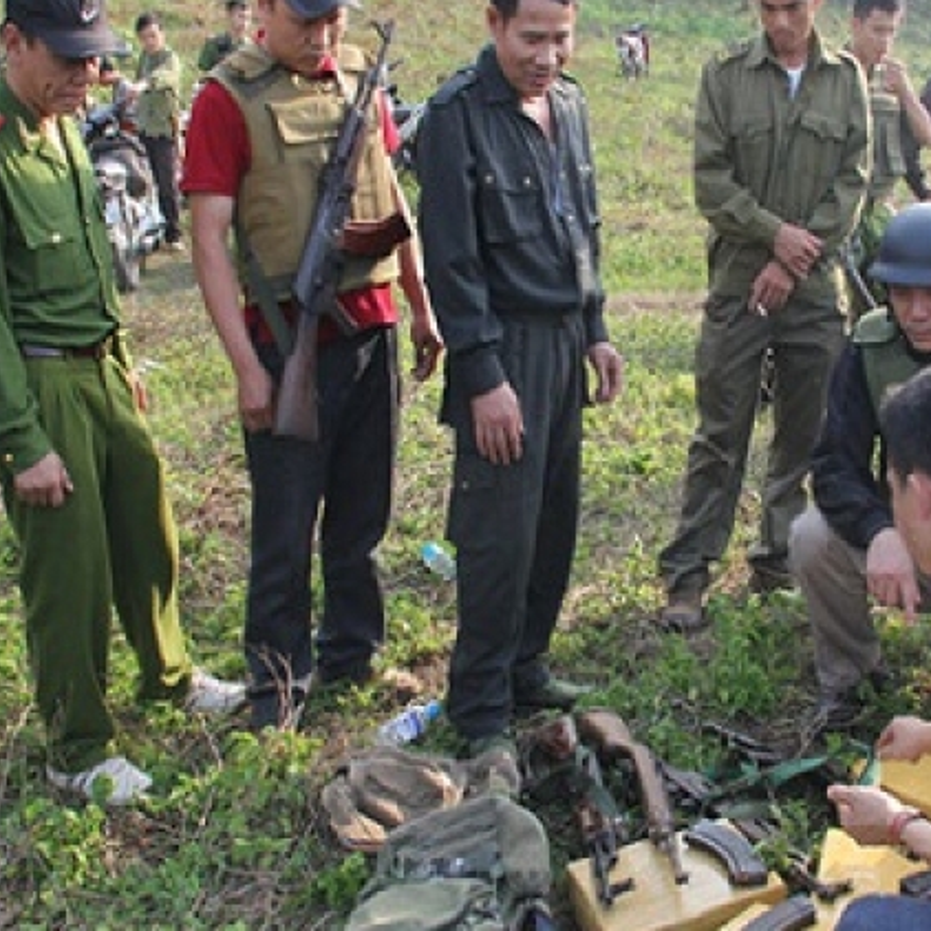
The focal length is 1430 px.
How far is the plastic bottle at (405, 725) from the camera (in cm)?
423.6
